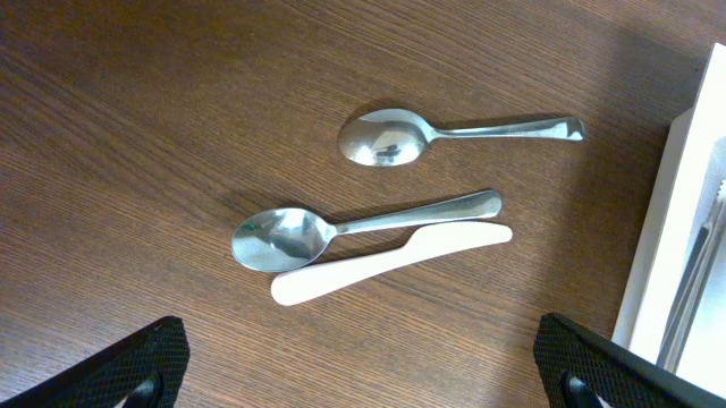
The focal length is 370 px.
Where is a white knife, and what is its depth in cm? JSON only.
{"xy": [303, 283], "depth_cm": 25.1}
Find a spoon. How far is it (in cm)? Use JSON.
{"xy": [387, 137], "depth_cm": 26.5}
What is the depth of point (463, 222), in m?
0.27
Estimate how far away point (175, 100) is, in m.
0.26
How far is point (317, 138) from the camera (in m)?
0.27
